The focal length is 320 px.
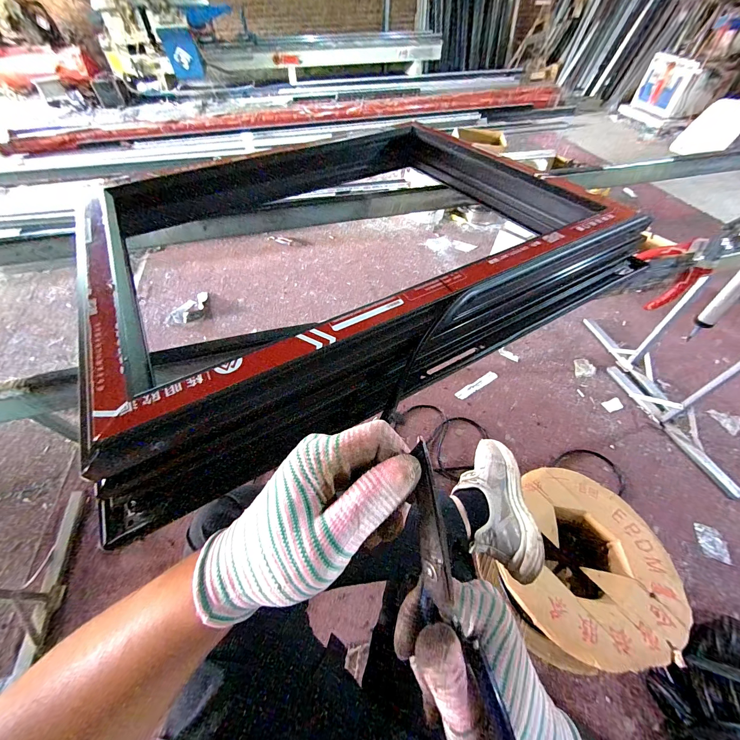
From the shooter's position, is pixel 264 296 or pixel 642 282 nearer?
pixel 642 282

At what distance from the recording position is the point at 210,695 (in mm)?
370

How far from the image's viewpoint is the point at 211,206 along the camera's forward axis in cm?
58.9

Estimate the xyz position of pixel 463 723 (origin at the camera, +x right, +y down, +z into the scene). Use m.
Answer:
(0.048, 0.183, 0.164)

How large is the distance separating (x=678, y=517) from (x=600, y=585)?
0.51 metres

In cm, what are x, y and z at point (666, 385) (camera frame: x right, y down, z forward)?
(134.5, 7.2, 143.6)

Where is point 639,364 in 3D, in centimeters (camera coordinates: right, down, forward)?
(125.2, -2.6, 146.9)

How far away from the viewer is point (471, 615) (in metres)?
0.20

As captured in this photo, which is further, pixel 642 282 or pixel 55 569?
pixel 55 569

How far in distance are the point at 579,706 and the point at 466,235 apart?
2.43 metres

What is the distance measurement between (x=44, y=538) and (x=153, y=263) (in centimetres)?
165.7

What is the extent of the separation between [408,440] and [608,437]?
2.644ft

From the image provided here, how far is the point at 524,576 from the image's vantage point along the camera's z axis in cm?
50.5

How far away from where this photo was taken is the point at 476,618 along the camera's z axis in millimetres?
198

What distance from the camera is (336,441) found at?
18.0cm

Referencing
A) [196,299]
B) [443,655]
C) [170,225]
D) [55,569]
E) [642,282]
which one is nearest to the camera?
[443,655]

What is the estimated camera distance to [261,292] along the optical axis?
1.91 m

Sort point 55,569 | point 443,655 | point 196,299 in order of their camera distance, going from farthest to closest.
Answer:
point 196,299
point 55,569
point 443,655

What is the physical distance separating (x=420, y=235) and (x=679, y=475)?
1.96m

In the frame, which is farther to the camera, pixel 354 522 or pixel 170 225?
pixel 170 225

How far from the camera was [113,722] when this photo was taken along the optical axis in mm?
203

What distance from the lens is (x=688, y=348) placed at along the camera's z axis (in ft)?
5.32

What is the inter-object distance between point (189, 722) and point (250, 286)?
190.4 centimetres
